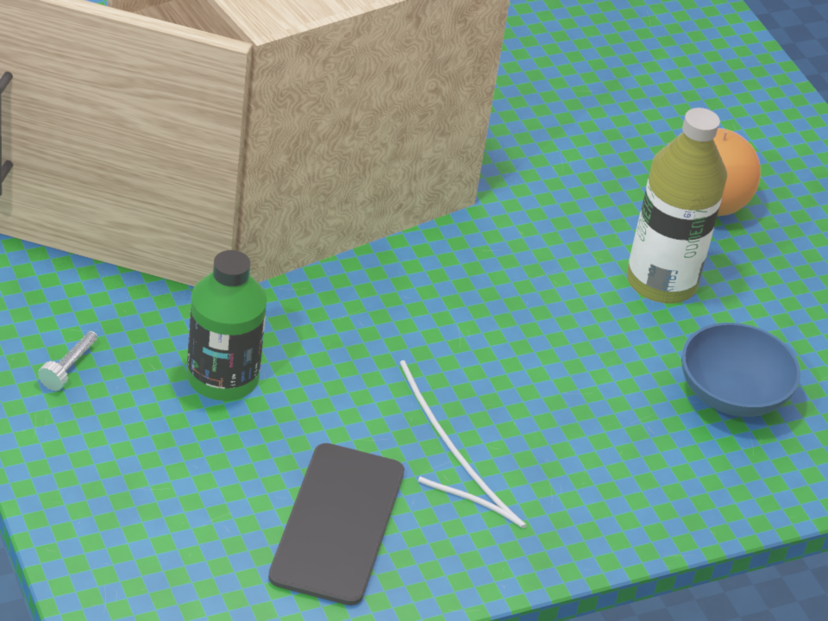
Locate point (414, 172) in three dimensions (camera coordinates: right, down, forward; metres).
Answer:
(0.000, -0.125, 2.131)

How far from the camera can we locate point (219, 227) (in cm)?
203.3

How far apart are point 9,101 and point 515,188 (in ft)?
1.645

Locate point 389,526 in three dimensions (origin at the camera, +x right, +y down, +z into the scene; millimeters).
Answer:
(-20, 175, 1912)

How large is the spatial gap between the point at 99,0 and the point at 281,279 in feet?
1.437

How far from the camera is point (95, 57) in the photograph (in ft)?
6.385

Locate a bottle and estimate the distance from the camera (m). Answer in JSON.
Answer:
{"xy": [679, 212], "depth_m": 2.071}

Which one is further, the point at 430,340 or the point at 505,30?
the point at 505,30

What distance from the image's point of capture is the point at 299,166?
6.677 ft

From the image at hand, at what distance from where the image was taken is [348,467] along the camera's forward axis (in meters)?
1.943

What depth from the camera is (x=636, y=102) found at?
7.733ft

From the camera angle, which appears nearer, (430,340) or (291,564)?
(291,564)

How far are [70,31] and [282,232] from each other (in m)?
0.271

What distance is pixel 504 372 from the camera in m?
2.056

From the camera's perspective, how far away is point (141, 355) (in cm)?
202.1

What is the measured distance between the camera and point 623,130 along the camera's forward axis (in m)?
2.321

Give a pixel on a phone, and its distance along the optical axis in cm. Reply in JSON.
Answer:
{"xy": [336, 524], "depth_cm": 189.6}

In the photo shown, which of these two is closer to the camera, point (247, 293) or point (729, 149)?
point (247, 293)

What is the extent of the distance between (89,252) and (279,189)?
0.188 m
